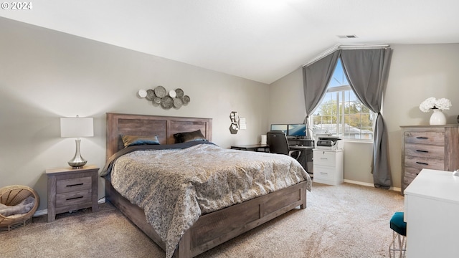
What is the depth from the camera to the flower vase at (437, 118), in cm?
328.9
